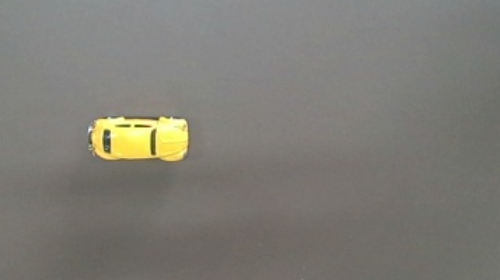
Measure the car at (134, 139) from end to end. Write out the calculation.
Real span ≈ 11.0 cm
Edges: (88, 139), (189, 139)
Apparent span = 189 - 88 = 101 px
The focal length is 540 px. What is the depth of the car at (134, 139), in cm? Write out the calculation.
Depth = focal length · real span / apparent span = 540 · 11.0 / 101 = 58.8 cm
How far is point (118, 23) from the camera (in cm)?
58.4
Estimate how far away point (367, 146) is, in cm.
61.7
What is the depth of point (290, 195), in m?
0.629
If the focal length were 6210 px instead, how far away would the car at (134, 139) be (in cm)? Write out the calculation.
Depth = focal length · real span / apparent span = 6210 · 11.0 / 101 = 676.3 cm
